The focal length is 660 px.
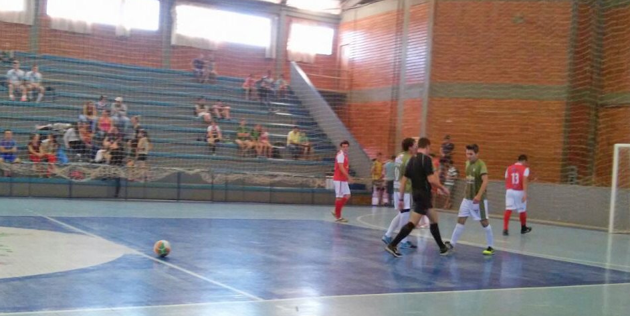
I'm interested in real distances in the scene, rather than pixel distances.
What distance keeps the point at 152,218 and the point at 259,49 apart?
18.3m

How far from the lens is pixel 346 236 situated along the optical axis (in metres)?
13.2

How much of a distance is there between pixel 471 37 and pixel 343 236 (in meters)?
13.9

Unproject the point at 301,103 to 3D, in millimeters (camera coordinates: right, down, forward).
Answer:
(-580, -2445, 29575)

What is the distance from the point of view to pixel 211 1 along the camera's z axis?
3021 centimetres

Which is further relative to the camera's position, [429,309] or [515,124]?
[515,124]

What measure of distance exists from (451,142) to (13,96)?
598 inches

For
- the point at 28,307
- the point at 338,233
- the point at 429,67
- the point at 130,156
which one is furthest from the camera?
the point at 429,67

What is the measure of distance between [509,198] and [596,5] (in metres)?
10.7

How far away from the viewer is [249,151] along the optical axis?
2448 cm

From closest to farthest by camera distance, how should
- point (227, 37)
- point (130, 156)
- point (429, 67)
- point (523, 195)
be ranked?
point (523, 195) < point (130, 156) < point (429, 67) < point (227, 37)

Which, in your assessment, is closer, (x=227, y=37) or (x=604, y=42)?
(x=604, y=42)

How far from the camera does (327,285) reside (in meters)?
7.72

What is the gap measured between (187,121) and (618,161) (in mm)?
15068

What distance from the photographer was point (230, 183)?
74.8ft

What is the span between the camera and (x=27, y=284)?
270 inches

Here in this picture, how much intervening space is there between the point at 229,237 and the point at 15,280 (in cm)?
507

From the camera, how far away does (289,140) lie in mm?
25825

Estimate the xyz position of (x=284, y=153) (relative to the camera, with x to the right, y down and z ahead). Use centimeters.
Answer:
(-116, -17, 2542)

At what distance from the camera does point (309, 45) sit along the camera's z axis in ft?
106

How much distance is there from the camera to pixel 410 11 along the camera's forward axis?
26.7 metres

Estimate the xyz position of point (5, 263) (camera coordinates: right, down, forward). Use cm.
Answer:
(-363, 124, 792)

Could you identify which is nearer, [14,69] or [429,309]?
[429,309]
